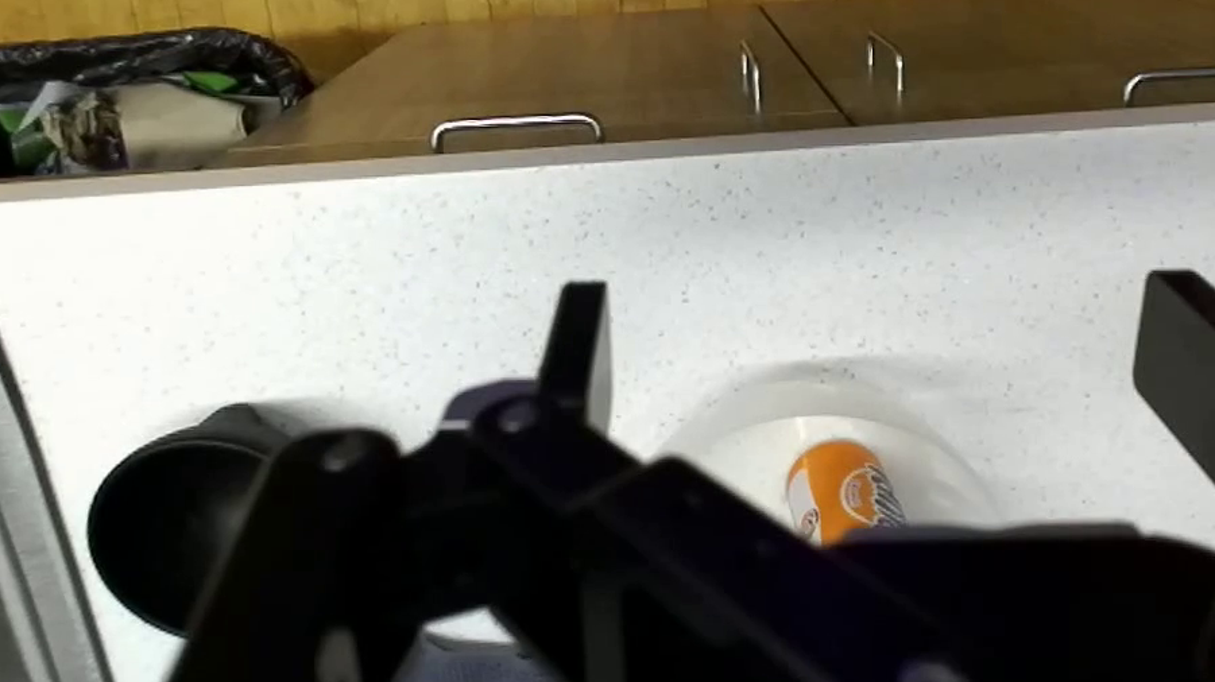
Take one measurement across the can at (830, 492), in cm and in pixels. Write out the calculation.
True size ~ 5.6 cm
Edges: (788, 504), (888, 476)
Size in the image = sqrt((888 - 788)**2 + (504 - 476)**2) = 104 px
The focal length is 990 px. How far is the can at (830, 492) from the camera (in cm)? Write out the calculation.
Depth = focal length * true size / size in the image = 990 * 5.6 / 104 = 53.3 cm
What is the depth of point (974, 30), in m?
0.98
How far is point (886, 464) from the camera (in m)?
0.55
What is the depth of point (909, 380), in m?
0.54
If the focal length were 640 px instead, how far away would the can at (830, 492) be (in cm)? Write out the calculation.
Depth = focal length * true size / size in the image = 640 * 5.6 / 104 = 34.5 cm
